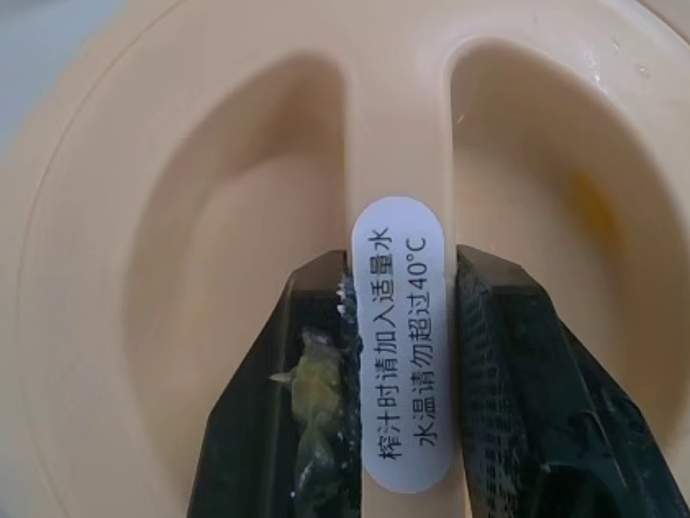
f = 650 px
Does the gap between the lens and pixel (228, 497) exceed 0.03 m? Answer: yes
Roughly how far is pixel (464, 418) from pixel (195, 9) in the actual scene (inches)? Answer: Roughly 3.0 in.
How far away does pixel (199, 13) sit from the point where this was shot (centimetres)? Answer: It's roughly 10.4 cm from the lens.
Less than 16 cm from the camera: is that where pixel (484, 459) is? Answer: yes
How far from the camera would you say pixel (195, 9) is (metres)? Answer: Looks like 0.104 m.
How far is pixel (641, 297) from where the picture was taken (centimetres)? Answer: Looks like 10.5 cm.
